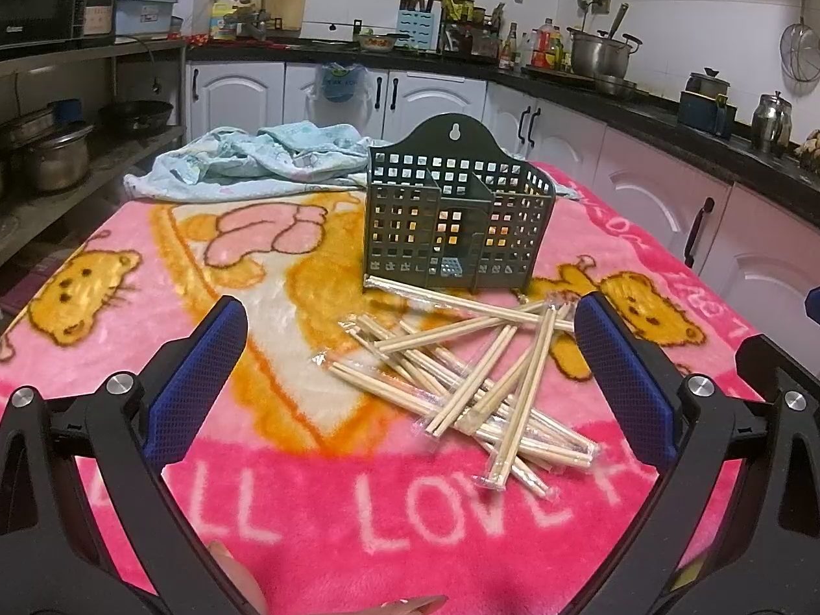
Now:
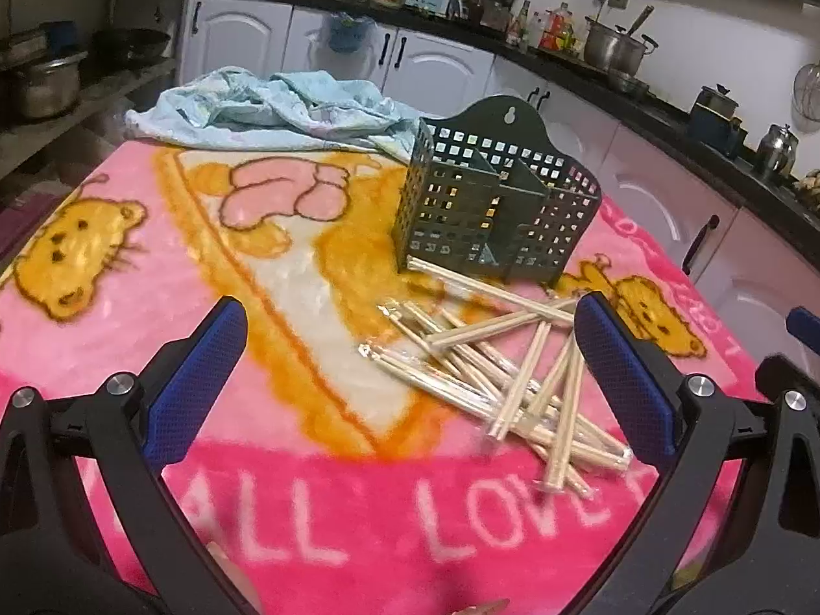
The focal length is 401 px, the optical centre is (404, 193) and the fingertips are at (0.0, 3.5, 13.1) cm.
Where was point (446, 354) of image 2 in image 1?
[398, 361]
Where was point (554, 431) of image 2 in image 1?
[504, 428]
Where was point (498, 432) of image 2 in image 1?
[436, 428]
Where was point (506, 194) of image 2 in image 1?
[466, 208]
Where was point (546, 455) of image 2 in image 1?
[495, 452]
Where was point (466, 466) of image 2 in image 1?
[410, 463]
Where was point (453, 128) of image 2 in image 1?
[401, 153]
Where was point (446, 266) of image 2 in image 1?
[407, 281]
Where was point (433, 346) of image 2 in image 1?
[381, 352]
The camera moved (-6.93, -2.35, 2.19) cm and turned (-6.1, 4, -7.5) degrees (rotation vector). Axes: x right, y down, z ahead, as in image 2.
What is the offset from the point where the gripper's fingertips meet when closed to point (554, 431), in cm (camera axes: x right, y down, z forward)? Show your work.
In image 1: (504, 428)
Lens distortion: too large to triangulate
Estimated depth ~ 21.9 cm
Right of the camera ~ 10.0 cm
Down from the camera ~ 15.8 cm
Offset = (right, down, depth) - fingertips = (10.0, 15.8, 21.9) - (0.0, 3.5, 13.1) = (10.0, 12.3, 8.8) cm
Would the fingertips close on that exact spot? no
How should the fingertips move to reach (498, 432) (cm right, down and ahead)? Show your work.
In image 1: (436, 428)
Lens distortion: too large to triangulate
Estimated depth ~ 20.4 cm
Right of the camera ~ 5.6 cm
Down from the camera ~ 14.3 cm
Offset = (right, down, depth) - fingertips = (5.6, 14.3, 20.4) - (0.0, 3.5, 13.1) = (5.6, 10.8, 7.3) cm
Would the fingertips close on that exact spot? no
